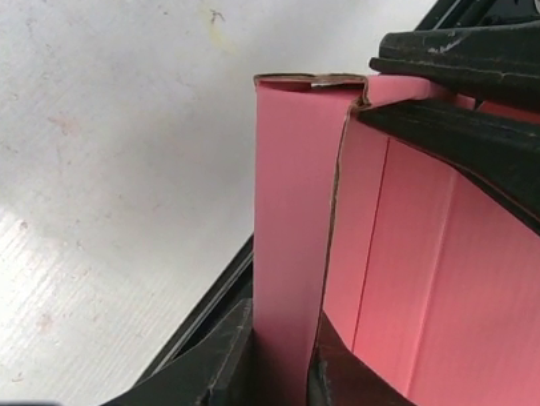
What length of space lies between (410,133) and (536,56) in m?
0.033

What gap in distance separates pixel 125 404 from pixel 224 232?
0.809ft

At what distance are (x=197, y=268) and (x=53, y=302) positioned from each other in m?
0.082

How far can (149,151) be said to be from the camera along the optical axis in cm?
28.9

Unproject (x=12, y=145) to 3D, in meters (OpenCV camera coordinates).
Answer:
(-0.120, -0.026, 0.253)

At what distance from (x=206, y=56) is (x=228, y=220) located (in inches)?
3.71

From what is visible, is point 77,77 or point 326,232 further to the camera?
point 77,77

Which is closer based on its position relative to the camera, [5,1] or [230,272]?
[5,1]

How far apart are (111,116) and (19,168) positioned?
0.167ft

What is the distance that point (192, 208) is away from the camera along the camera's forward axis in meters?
0.308

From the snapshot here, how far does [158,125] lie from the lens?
0.290m

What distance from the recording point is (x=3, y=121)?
250mm

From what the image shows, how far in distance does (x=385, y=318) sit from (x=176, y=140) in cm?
16.3

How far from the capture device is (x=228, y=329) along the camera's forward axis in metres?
0.116

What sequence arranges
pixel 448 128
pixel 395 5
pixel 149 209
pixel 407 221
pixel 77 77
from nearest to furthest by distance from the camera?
pixel 448 128, pixel 407 221, pixel 77 77, pixel 149 209, pixel 395 5

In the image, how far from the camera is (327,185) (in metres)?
0.099

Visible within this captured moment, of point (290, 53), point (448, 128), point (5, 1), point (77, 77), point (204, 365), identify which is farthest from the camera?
point (290, 53)

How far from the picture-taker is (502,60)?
0.362ft

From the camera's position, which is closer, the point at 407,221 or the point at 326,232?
the point at 326,232

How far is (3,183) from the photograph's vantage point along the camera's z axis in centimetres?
25.4

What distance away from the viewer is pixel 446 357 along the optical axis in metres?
0.194

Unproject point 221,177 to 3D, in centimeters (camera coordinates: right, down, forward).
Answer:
(-2.8, -1.4, 31.5)

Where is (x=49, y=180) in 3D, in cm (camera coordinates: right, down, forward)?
(-10.8, -1.1, 26.4)
